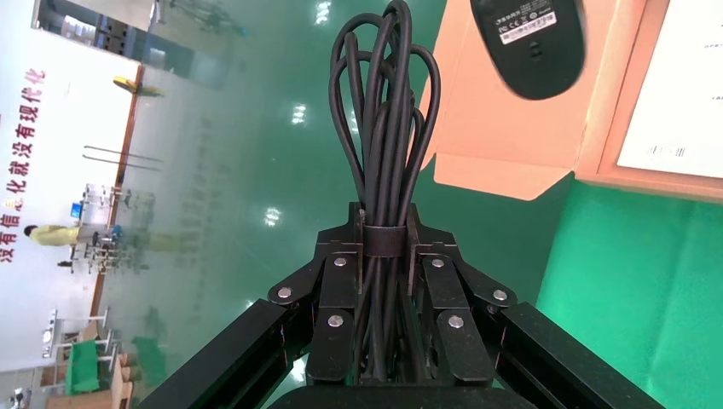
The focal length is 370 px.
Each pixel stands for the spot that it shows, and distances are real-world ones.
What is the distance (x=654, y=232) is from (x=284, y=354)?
0.398 meters

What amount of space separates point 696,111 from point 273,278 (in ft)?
2.705

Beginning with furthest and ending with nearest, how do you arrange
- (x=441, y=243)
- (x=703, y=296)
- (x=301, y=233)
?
(x=301, y=233) > (x=703, y=296) > (x=441, y=243)

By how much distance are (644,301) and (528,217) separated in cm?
14.3

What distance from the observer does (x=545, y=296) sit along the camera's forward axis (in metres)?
0.423

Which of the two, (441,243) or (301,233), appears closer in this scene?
(441,243)

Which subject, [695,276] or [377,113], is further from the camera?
[695,276]

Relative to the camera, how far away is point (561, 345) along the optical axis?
9.0 cm

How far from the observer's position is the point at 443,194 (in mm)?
545

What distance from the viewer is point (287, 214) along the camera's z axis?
0.898 metres

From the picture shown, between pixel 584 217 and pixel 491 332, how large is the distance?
363mm

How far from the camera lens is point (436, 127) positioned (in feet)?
1.697

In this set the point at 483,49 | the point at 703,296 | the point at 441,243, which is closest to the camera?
the point at 441,243

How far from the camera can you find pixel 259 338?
9.2 centimetres

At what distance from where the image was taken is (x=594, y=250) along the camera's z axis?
39.3cm

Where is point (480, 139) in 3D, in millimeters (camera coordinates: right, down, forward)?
(148, -87, 464)

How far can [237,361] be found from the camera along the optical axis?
0.085 metres

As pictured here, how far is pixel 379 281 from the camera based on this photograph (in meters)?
0.147

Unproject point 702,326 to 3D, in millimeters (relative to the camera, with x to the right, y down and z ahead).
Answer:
(299, 104, 325)

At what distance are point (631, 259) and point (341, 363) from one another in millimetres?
396

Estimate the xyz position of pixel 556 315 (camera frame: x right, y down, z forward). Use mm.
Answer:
(217, 120, 412)

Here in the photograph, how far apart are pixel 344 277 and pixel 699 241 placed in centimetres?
37.9

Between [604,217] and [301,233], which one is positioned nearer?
[604,217]
